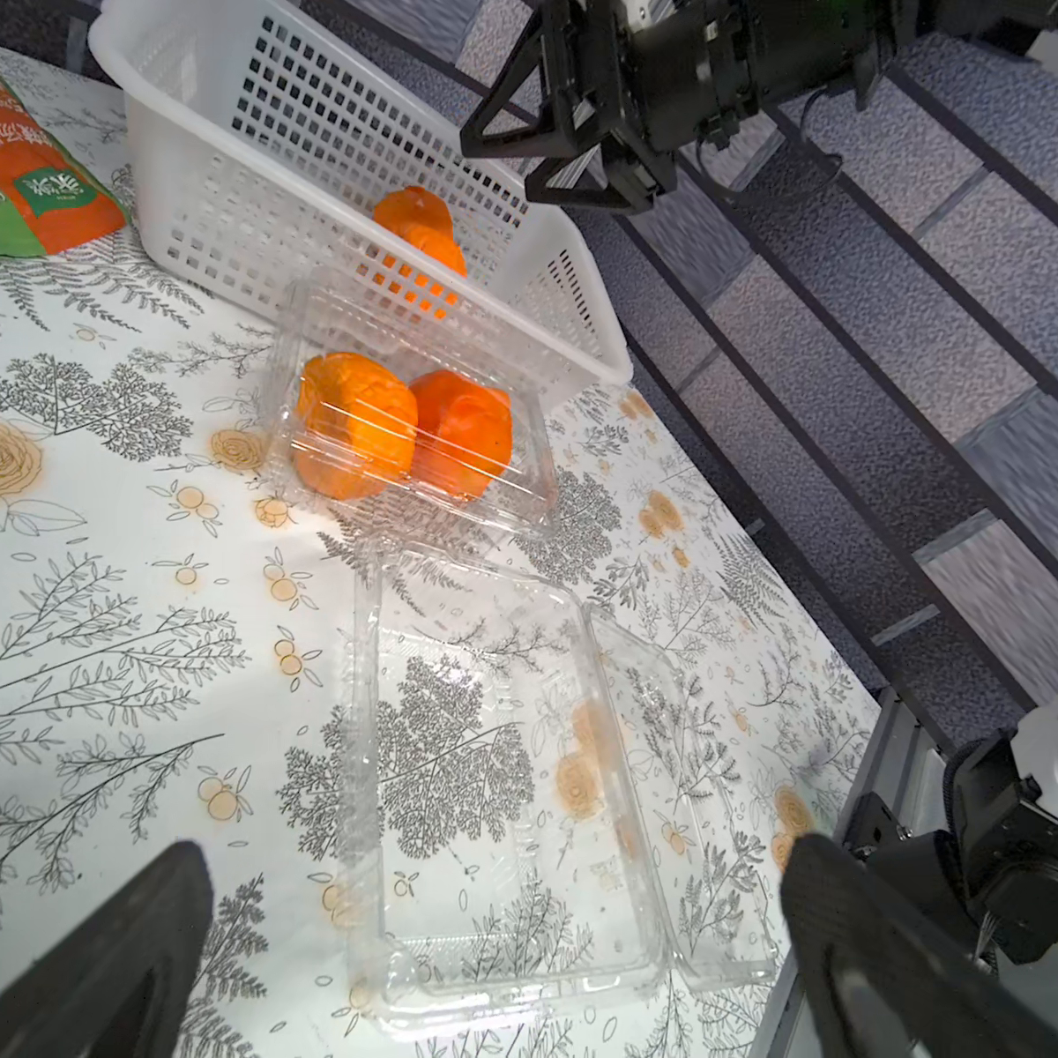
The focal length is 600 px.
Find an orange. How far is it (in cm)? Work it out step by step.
Location: (354, 450)
Edge pixels: (350, 498), (362, 356)
Span in pixels = sqrt((362 - 350)^2 + (498 - 356)^2) = 143 px
Real span ≈ 7.1 cm
Depth = focal length * real span / span in pixels = 600 * 7.1 / 143 = 29.8 cm
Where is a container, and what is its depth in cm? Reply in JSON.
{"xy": [279, 134], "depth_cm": 48.6}
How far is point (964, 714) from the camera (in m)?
0.617
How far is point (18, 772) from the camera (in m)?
0.191
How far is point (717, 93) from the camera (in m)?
0.294
